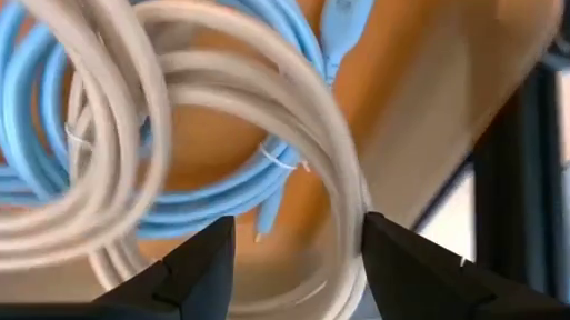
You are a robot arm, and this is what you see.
- what is distance of the USB plug @ (347, 9) to the camera
Tell me briefly.
- The estimated depth of the USB plug @ (347, 9) from the camera is 5.6 in.
- is it lined up with the USB plug @ (347, 9) within 2 in or not
- no
